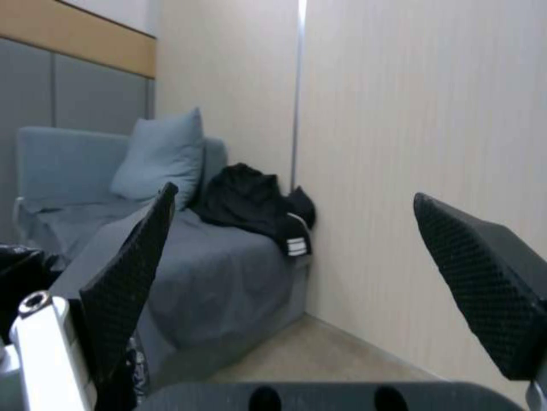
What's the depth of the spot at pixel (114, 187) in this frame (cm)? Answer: About 145.8 cm
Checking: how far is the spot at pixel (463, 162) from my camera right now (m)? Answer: About 0.820 m
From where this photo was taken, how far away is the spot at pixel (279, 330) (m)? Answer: About 1.046 m
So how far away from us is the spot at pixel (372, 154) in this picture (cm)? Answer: About 98.9 cm
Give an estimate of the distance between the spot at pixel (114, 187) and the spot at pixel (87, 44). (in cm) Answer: About 72.0 cm
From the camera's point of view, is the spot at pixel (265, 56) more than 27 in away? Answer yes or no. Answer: Yes
